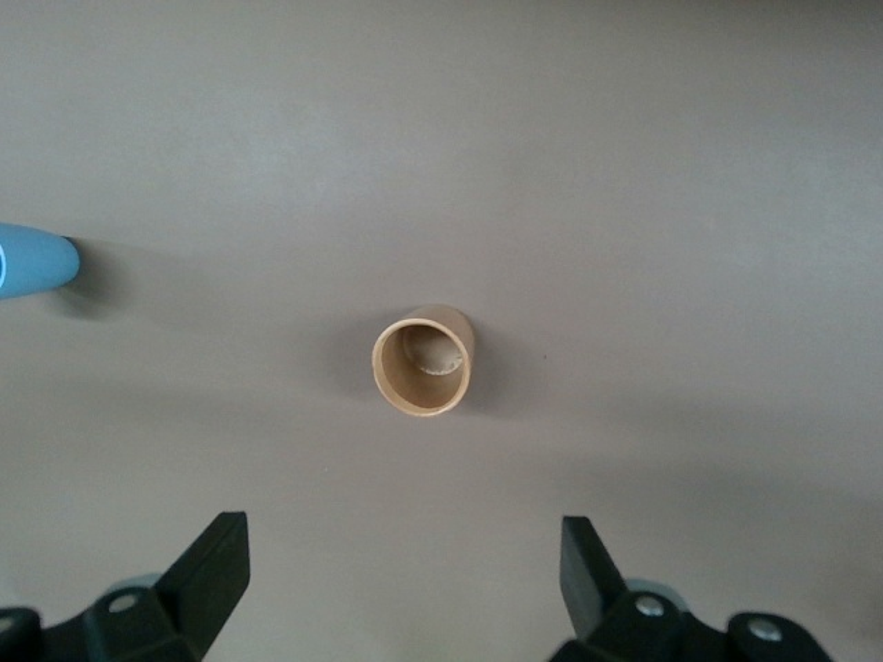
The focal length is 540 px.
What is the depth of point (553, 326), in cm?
54.5
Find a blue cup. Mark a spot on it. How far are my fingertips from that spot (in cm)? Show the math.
Where the fingertips would meet: at (409, 527), depth ≈ 16.4 cm
Blue cup: at (37, 261), depth ≈ 51.7 cm
Ahead = object depth - fingertip depth = 51.7 - 16.4 = 35.3 cm
Right of the fingertips ≈ -38.8 cm
Down from the fingertips ≈ -13.0 cm
Straight-line distance = √(ahead² + right² + down²) = √(35.3² + (-38.8)² + (-13.0)²) = 54.0 cm
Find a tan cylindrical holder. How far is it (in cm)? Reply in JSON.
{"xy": [421, 359], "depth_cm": 54.6}
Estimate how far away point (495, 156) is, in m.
0.52
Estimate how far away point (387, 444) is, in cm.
58.1
